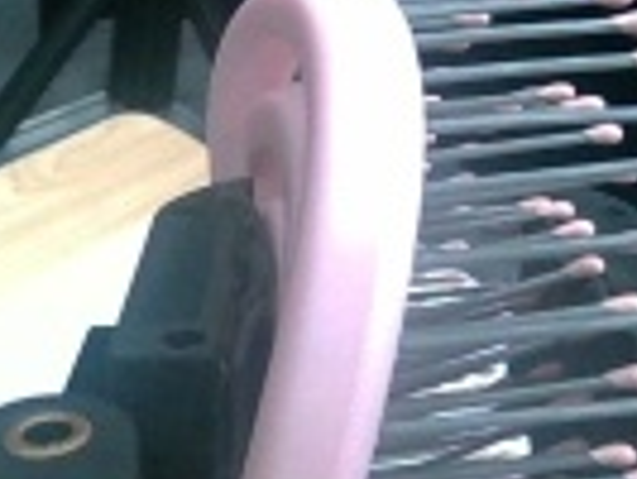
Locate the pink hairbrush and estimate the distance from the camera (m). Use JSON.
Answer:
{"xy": [318, 380], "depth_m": 0.066}

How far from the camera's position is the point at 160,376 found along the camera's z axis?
80mm

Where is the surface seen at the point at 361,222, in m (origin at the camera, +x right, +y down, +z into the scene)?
(0.003, -0.001, 0.067)

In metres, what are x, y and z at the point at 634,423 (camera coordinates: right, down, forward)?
(0.025, 0.014, 0.081)

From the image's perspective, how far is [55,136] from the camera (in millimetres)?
1595

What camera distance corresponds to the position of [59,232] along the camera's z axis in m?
0.542

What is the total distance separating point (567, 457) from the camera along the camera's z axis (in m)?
0.081

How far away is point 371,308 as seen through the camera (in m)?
0.066

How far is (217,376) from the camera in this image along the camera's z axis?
0.262ft

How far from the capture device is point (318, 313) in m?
0.067

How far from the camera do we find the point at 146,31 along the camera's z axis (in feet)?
5.167
